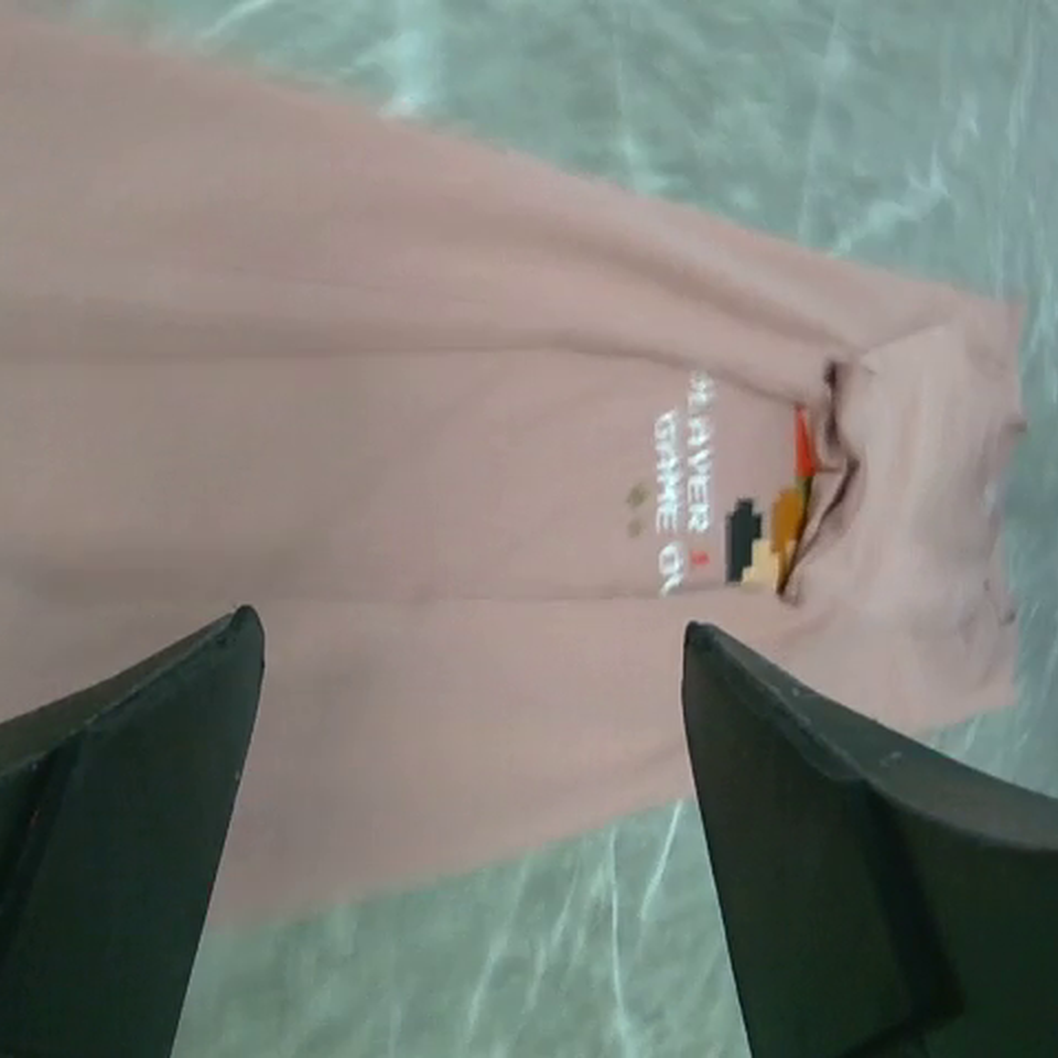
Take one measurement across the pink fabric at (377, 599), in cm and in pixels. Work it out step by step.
True span ≈ 28.2 cm
Edge pixels: (296, 908), (497, 152)
Span in the image = √((497 − 296)² + (908 − 152)²) = 782 px
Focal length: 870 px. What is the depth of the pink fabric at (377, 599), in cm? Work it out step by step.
Depth = focal length × true span / span in the image = 870 × 28.2 / 782 = 31.4 cm
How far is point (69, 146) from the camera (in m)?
0.241
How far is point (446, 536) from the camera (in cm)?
32.1
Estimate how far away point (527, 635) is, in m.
0.346
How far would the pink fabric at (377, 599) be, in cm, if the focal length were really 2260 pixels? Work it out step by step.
Depth = focal length × true span / span in the image = 2260 × 28.2 / 782 = 81.5 cm
